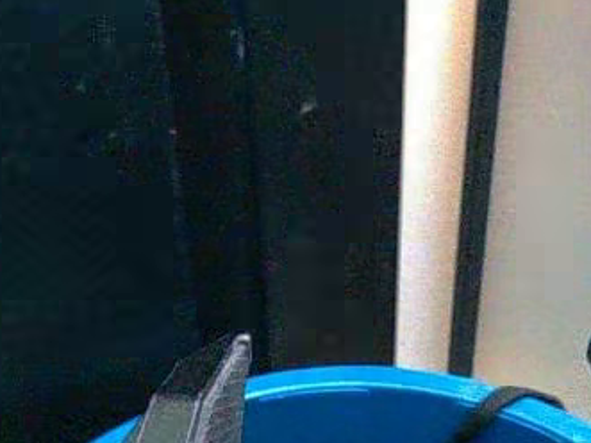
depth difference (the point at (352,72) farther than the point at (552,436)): 10.5 cm
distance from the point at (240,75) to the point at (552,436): 22.3 cm
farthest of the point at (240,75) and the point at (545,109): the point at (545,109)
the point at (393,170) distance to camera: 42.3 cm
